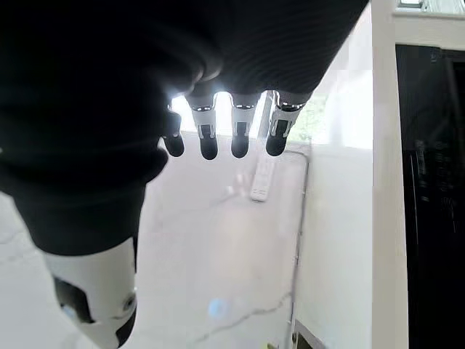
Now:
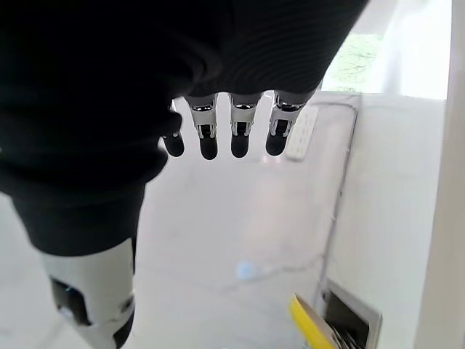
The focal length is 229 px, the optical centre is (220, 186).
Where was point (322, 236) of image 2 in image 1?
[288, 275]
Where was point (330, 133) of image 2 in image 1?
[288, 177]
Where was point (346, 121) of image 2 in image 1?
[300, 167]
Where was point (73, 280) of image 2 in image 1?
on the gripper
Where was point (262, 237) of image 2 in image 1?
[232, 279]
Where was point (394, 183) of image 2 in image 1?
[346, 228]
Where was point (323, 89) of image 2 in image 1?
hidden
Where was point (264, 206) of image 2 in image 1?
[232, 247]
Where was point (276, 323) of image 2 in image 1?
out of view
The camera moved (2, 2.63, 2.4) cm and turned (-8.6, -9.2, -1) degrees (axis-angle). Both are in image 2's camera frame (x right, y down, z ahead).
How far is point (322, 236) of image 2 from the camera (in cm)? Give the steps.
Match in image 1: (288, 275)
Lens distortion: small
Corrected for the turn = (288, 275) rotated by (8.6, 9.2, 1) degrees = (325, 243)
Parallax in y = 243 − 236 = 7 px, too small to triangulate
Estimated depth ≈ 75.2 cm
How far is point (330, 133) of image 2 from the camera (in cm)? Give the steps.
Match in image 1: (288, 177)
Lens distortion: small
Corrected for the turn = (288, 177) rotated by (8.6, 9.2, 1) degrees = (333, 142)
Parallax in y = 142 − 133 = 9 px, too small to triangulate
Estimated depth ≈ 80.8 cm
